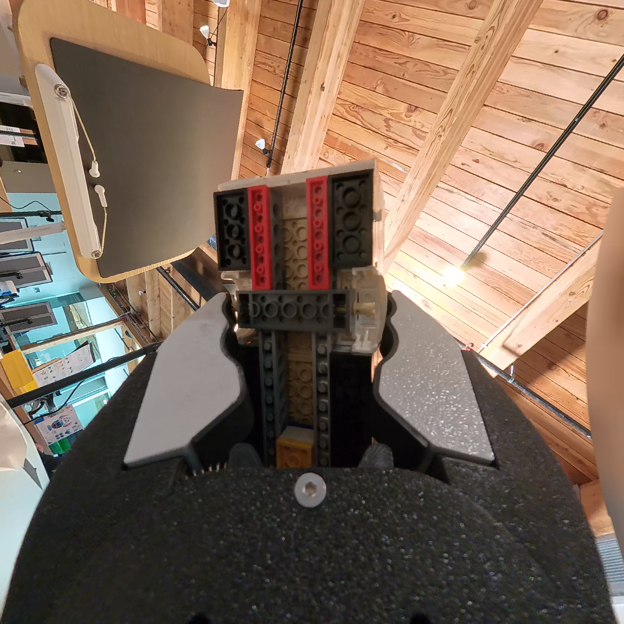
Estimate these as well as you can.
Question: At what distance from the camera does point (389, 393) appear?
Answer: 0.07 m

Question: in the picture how much farther away point (450, 38) is than point (546, 52)
Answer: 0.25 m

Question: From the camera's viewpoint, is point (394, 220) closer in than point (190, 268)?
Answer: yep

